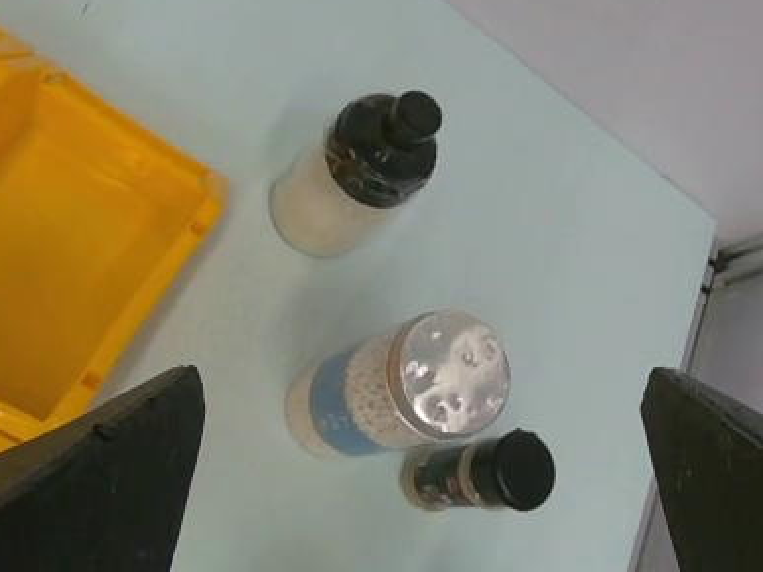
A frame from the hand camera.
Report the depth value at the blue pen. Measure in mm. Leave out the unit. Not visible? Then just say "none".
none
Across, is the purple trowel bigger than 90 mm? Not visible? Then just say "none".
none
